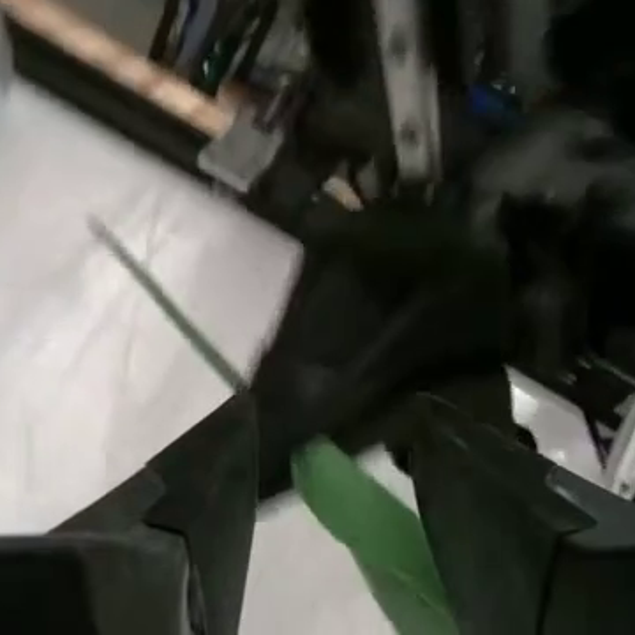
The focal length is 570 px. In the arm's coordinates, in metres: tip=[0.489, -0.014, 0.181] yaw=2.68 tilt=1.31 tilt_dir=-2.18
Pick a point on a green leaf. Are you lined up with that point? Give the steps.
Green leaf: at (367, 531)
Spot straight below the gripper: (290, 470)
Offset right in the image ~ 0.012 m
Offset up in the image ~ -0.014 m
Image right, in the arm's axes = (cos(yaw), sin(yaw)) = (cos(2.68), sin(2.68)) = (-0.895, 0.445)
Image up, in the arm's axes = (-sin(yaw), cos(yaw)) = (-0.445, -0.895)
Move = offset right * image right + offset up * image up = 0.012 * (-0.895, 0.445) + (-0.014) * (-0.445, -0.895) = (-0.005, 0.018) m
Goal = tip + move = (0.489, -0.014) + (-0.005, 0.018) = (0.484, 0.004) m
Distance to move = sqrt((-0.005)**2 + 0.018**2) = 0.019 m
Lined up (within 0.02 m)? 0.019 < 0.02, so yes
